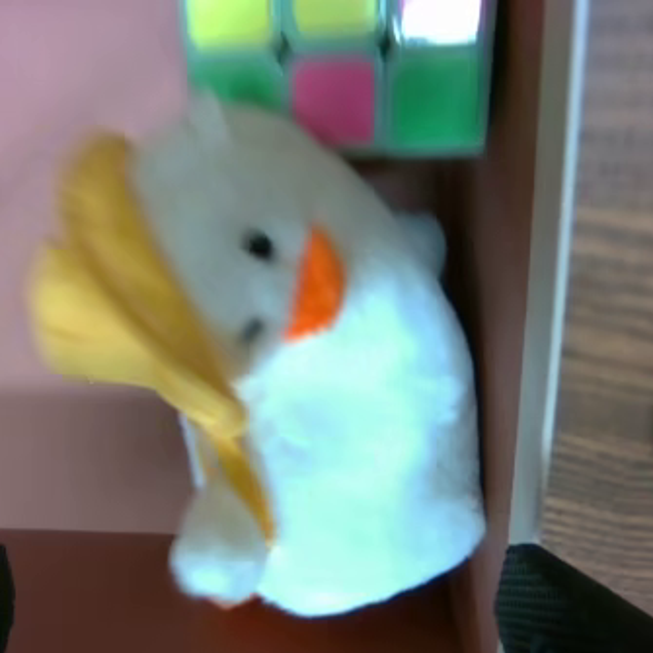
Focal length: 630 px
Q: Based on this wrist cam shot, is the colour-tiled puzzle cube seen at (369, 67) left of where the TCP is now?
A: nope
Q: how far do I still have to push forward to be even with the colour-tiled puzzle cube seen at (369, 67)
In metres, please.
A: 0.052
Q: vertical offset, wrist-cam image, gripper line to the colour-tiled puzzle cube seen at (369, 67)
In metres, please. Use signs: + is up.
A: +0.070
